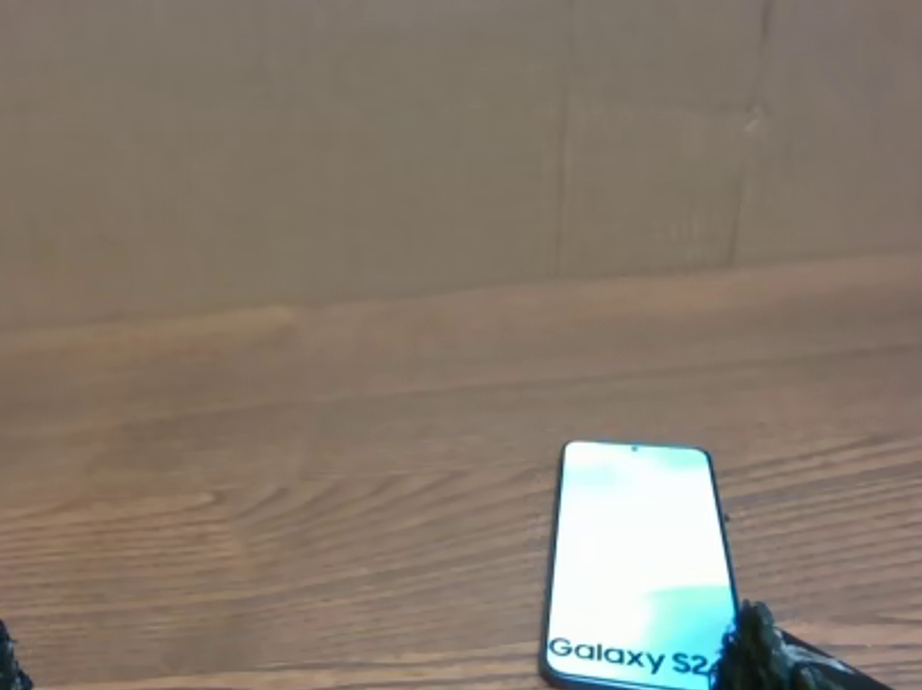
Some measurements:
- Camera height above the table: 24.5 centimetres
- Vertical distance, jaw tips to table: 16.8 centimetres
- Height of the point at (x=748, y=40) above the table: 17.6 centimetres
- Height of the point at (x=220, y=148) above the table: 13.7 centimetres
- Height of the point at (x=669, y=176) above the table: 8.4 centimetres
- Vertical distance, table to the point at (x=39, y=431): 0.0 centimetres
